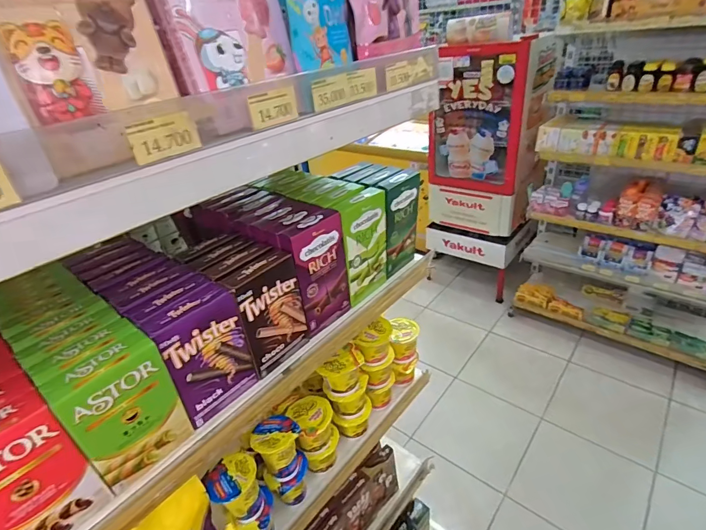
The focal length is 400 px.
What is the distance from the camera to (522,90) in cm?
175.4

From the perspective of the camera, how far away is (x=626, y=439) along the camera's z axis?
1492 mm

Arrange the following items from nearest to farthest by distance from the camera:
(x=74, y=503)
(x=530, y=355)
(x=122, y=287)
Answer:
(x=74, y=503) → (x=122, y=287) → (x=530, y=355)

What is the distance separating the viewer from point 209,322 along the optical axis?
0.408 meters

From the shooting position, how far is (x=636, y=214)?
1.586 meters

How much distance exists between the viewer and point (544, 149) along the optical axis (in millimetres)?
1701

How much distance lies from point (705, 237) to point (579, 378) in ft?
2.314

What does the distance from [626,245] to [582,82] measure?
70.1 centimetres

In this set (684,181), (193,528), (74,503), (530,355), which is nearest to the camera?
(74,503)

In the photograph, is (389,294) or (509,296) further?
(509,296)

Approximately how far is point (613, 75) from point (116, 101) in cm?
176.1

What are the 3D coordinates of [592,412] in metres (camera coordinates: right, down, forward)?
(0.946, 0.581, 1.564)

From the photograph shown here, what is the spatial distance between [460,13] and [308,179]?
2390 millimetres

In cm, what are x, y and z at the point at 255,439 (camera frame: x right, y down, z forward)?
(-14.1, 25.1, 57.2)

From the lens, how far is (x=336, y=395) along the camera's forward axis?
2.177ft

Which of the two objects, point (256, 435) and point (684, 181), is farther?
point (684, 181)

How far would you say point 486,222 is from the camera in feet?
6.809

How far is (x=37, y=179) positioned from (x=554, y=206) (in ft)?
6.086

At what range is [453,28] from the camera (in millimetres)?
1840

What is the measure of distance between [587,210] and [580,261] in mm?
248

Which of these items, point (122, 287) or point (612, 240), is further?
point (612, 240)

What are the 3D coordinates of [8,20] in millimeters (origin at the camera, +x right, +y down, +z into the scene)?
(-204, -145, 235)

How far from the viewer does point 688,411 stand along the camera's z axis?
154.4 centimetres
